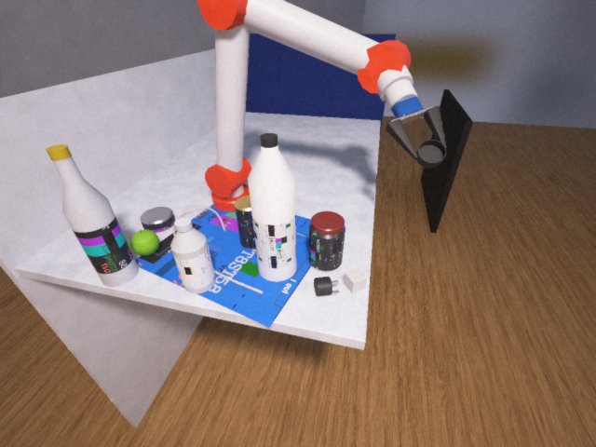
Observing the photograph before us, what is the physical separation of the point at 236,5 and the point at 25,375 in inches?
71.73

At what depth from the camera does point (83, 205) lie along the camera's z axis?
0.536m

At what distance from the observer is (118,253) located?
24.14 inches

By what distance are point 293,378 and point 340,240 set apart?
101.1cm

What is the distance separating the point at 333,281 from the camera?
61.2 centimetres

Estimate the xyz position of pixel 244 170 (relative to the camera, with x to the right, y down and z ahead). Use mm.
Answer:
(-156, -153, 861)

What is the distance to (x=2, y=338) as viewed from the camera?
155.1 cm

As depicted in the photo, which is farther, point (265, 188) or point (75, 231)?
point (75, 231)

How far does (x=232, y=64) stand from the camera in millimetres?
649

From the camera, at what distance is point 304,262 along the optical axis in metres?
0.703

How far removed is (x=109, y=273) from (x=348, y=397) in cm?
113.2

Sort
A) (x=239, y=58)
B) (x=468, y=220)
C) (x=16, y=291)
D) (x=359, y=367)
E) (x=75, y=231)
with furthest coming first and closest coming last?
(x=468, y=220) → (x=16, y=291) → (x=359, y=367) → (x=239, y=58) → (x=75, y=231)

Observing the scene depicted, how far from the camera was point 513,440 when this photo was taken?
1.167 m

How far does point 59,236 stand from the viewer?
2.593 ft

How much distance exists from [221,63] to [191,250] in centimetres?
41.2

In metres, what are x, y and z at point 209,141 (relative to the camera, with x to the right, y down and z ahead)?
(-0.405, -0.379, 1.361)

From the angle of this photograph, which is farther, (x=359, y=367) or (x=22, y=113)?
(x=359, y=367)
